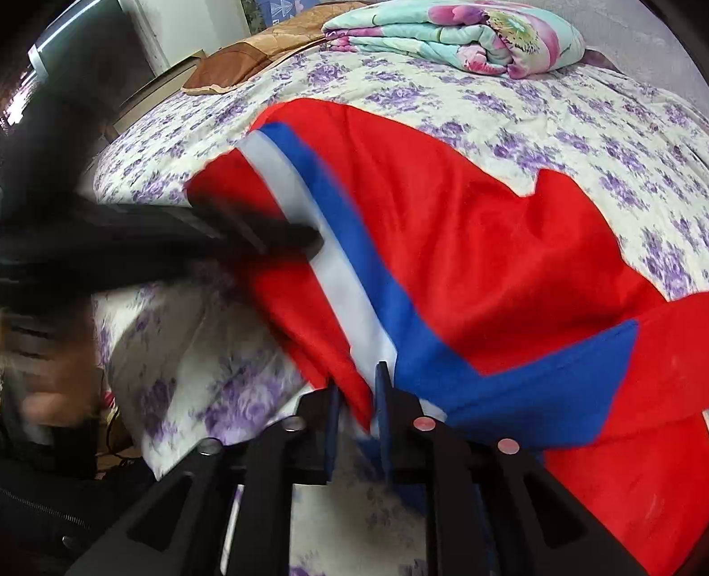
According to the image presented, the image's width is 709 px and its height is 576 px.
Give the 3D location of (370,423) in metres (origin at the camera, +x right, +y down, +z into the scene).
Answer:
(0.007, 0.059, 0.110)

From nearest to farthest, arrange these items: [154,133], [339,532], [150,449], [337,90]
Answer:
[339,532]
[150,449]
[337,90]
[154,133]

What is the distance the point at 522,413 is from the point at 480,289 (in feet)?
0.19

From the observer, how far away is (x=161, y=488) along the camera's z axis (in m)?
0.04

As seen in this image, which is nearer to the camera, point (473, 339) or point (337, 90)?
point (473, 339)

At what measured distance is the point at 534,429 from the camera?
0.09 meters

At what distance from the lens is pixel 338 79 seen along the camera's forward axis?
30.9 centimetres

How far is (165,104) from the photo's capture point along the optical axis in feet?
1.71

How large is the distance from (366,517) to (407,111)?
305mm

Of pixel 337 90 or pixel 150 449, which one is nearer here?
pixel 150 449

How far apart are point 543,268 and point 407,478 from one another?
0.332ft

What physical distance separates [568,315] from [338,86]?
0.36m

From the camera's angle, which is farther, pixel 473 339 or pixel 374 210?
pixel 374 210

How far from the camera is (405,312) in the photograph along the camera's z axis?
123 mm

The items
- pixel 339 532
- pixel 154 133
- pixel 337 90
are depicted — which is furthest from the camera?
pixel 154 133

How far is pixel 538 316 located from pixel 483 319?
0.03 metres

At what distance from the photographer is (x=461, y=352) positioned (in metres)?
0.11

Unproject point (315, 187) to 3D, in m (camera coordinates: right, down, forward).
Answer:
(-0.022, -0.058, 0.151)

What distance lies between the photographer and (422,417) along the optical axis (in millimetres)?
78

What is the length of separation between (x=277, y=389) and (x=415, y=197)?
0.404 ft

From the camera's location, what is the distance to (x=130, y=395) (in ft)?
0.42

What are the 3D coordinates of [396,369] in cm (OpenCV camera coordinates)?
(1.8, 3.5, 11.5)

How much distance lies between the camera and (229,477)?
6.0 cm
